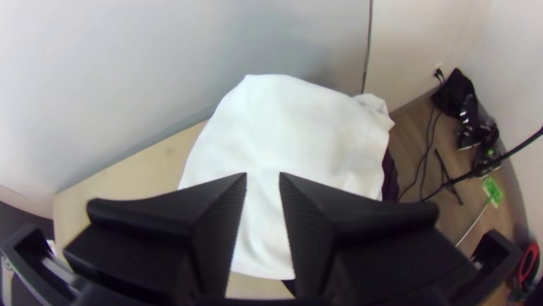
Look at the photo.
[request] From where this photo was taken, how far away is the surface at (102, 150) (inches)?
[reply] 20.7 in.
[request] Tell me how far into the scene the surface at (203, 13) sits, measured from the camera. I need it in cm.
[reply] 30.2 cm.
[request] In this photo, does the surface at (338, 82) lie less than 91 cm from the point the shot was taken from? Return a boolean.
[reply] True
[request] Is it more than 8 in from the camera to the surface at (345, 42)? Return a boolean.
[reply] True
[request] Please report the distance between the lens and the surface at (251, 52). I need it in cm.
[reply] 42.2 cm.
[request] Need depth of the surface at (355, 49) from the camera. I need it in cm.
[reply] 51.3 cm.
